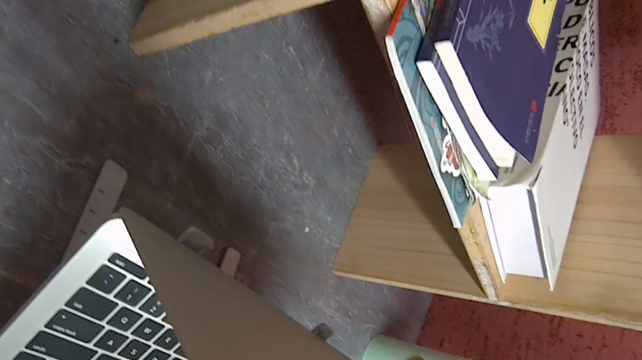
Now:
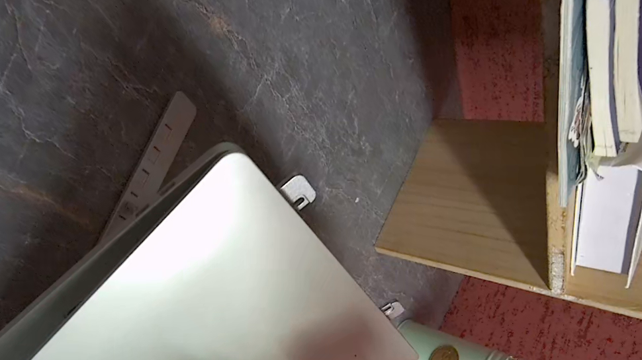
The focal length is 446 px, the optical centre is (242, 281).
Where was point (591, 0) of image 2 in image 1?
[420, 64]
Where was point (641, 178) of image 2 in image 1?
[529, 194]
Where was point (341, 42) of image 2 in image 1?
[269, 92]
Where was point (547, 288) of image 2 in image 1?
[485, 296]
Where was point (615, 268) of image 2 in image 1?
[538, 273]
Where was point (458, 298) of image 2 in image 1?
[433, 309]
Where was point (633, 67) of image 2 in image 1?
[478, 110]
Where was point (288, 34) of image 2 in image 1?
[214, 93]
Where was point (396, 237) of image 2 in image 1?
[351, 259]
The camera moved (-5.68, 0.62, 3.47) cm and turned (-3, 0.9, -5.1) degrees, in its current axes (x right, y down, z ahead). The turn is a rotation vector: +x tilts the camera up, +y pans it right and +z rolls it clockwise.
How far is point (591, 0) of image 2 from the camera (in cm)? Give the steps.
Same point in image 1: (420, 64)
Lens distortion: small, but non-square pixels can throw off triangulation
Depth by eye: about 20.3 cm
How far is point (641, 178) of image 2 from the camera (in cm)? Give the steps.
Same point in image 1: (529, 194)
Lens distortion: small
Corrected for the turn = (529, 194) rotated by (3, -0.9, 5.1) degrees = (530, 196)
Parallax in x = 530 - 641 = -111 px
Pixels from centre = 530 - 242 = 288 px
Depth = (focal length * move right - pixels from centre * move ahead) / parallax = (446 * (-5.68) - 288 * 3.47) / (-111) = (-2533.28 - 999.36) / (-111) = -3532.64 / (-111) = 31.8 cm
